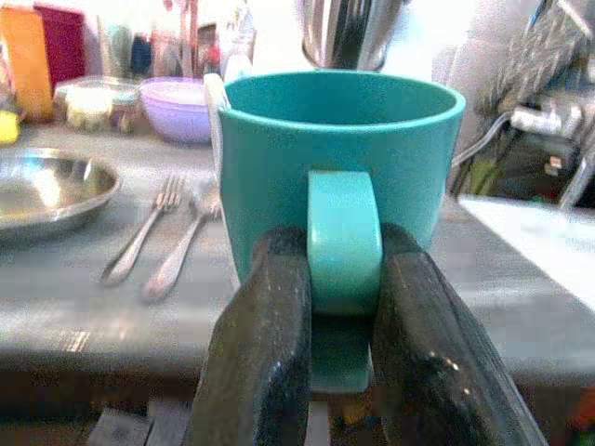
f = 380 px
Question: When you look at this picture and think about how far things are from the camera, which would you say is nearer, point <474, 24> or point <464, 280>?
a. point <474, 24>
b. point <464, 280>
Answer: b

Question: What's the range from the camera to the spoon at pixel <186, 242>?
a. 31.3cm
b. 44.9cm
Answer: a

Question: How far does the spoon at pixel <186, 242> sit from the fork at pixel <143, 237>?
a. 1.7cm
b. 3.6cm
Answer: b

